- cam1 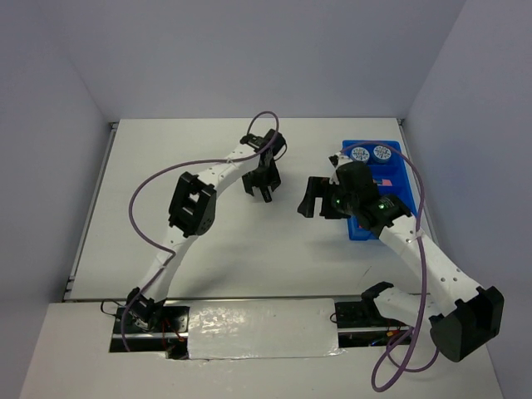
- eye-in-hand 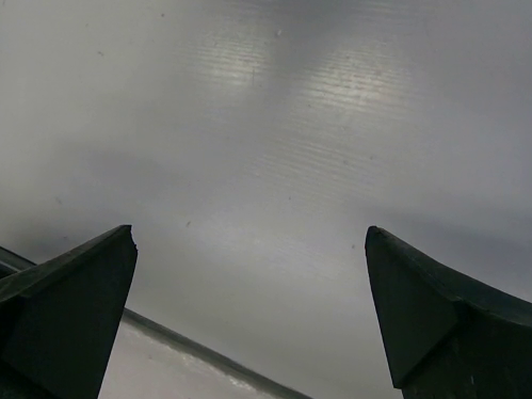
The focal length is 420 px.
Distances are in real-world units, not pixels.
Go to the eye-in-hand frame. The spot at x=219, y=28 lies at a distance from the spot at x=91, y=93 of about 5.9 inches.
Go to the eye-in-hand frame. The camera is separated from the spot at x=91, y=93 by 15.5 inches.
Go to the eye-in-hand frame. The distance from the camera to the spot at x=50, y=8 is 15.6 inches.
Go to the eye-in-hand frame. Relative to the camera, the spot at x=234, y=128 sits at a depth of 13.2 inches.
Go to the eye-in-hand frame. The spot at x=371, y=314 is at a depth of 12.4 inches.
